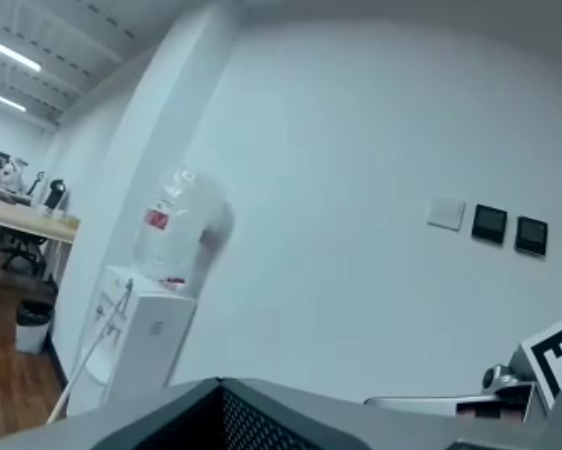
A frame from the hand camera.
How much distance separates the camera from the point at (80, 367)?
1.9 feet.
Please tell me the depth of pixel (182, 199) as seen from the camera.
2.8 feet.
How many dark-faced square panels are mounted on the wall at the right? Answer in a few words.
Two dark panels
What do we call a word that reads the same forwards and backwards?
A word that reads the same forwards and backwards is called a palindrome.
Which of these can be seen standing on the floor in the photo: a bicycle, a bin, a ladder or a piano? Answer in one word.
Bin
Range to pixel (70, 202)?
7.2 feet.
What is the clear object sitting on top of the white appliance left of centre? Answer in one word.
Bottle
